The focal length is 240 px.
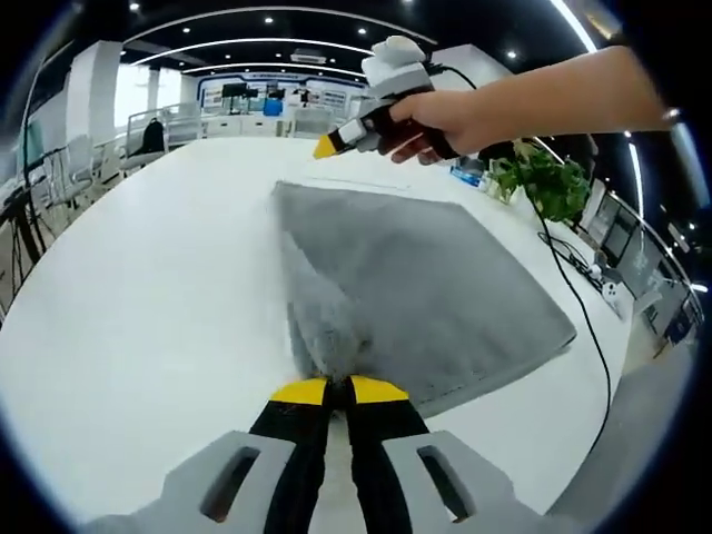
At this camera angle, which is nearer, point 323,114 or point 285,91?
point 323,114

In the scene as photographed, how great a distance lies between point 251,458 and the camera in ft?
0.163

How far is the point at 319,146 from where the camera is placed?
0.276 metres

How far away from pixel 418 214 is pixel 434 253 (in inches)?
5.03

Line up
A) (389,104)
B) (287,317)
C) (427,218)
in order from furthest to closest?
(427,218) → (389,104) → (287,317)

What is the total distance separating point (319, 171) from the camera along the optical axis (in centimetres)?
48.8

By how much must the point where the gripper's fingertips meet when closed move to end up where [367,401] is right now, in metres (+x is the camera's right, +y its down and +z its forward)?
(0.010, 0.003, -0.038)

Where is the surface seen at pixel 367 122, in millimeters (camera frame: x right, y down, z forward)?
(21, -163, 222)

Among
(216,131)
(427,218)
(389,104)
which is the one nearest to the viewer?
(389,104)

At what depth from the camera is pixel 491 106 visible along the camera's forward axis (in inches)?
5.37

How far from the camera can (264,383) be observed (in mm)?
124

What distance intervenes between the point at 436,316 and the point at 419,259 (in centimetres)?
8.9

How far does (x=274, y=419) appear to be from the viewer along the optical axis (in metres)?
0.070

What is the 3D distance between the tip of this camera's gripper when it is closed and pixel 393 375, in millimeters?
44

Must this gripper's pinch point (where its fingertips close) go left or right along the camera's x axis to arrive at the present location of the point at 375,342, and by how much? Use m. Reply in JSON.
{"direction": "right", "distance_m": 0.022}

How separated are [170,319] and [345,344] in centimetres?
13.2

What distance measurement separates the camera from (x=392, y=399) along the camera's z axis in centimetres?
8.6

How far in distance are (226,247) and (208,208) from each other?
0.108m

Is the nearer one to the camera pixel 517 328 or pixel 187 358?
pixel 187 358

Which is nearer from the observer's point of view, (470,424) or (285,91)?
(470,424)

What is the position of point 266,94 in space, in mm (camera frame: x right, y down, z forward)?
(-2019, -4338, 4311)

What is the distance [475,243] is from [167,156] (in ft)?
2.797

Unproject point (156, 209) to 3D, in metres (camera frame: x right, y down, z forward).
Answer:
(-0.284, -0.091, 0.253)

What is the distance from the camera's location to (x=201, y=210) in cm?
26.7

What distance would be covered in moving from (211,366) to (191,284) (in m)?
0.083

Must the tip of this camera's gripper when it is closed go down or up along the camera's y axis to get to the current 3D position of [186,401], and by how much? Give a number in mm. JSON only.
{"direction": "down", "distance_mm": 26}

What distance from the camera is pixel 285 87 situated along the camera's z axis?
14.334 feet
